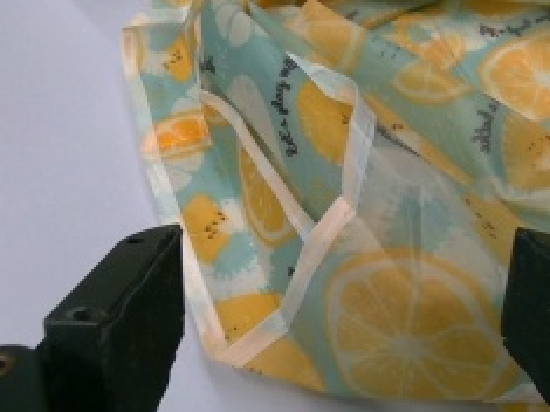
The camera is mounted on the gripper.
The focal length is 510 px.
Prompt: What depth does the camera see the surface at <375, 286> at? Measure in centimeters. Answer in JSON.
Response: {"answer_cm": 12.7}

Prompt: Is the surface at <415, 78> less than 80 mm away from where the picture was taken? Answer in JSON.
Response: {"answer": false}

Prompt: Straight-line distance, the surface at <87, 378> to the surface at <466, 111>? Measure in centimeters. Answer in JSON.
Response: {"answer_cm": 13.2}

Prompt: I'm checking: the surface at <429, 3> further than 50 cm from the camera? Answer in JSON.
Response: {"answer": false}

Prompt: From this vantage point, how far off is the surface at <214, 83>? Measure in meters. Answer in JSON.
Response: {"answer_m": 0.191}

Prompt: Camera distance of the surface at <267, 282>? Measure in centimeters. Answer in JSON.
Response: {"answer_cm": 17.0}

